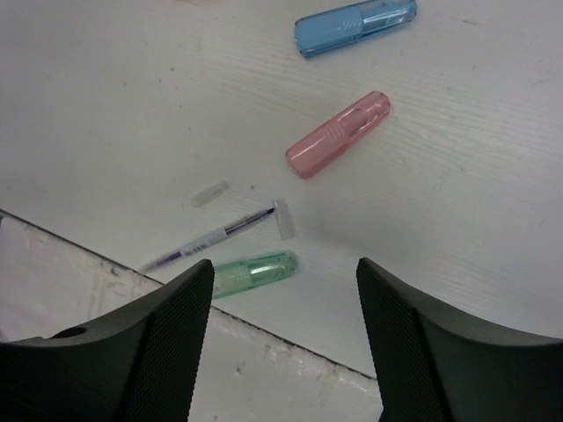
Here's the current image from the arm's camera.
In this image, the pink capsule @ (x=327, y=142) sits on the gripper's right.
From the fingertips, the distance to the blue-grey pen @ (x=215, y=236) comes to 15.6 centimetres.
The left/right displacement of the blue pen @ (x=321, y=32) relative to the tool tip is 2.5 centimetres to the right.
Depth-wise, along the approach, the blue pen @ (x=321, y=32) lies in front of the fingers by 17.5 centimetres.
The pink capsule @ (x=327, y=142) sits 25.5 centimetres from the camera.
